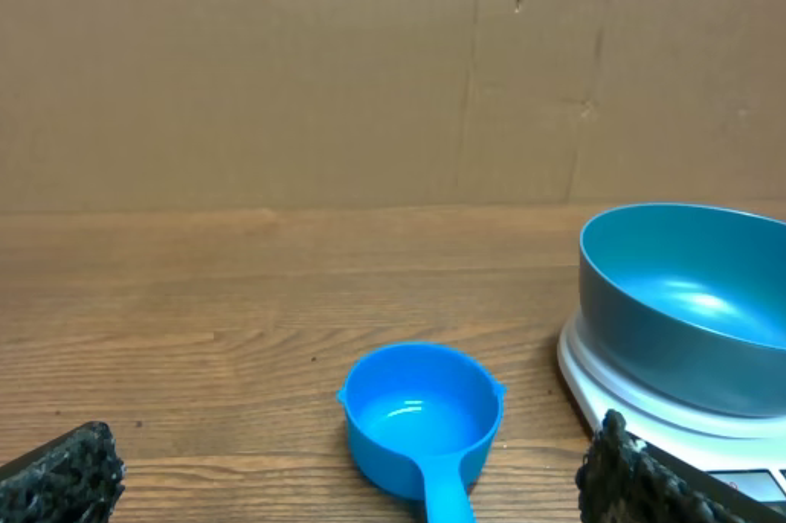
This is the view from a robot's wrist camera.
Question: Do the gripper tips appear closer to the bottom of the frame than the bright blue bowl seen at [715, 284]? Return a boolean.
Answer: true

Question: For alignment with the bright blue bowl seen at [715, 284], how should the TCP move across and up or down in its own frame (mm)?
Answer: right 257 millimetres and down 90 millimetres

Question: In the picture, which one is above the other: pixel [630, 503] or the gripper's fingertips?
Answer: the gripper's fingertips

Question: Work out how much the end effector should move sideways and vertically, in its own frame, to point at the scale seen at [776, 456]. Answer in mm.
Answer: right 226 millimetres and down 134 millimetres

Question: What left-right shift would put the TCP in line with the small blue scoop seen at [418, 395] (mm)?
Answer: right 37 millimetres

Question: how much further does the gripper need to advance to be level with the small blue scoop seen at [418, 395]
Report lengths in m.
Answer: around 0.18 metres

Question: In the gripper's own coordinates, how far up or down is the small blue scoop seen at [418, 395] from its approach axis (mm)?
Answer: down 135 millimetres

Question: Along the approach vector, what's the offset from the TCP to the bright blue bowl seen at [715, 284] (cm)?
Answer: around 25 centimetres

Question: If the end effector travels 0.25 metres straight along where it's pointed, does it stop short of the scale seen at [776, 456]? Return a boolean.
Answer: false

